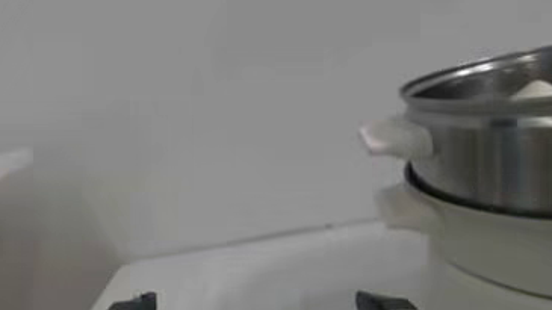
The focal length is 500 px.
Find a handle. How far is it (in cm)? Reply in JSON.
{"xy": [396, 138], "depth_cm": 37.7}
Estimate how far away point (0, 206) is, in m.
0.785
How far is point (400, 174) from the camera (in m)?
0.719
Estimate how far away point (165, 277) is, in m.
0.691
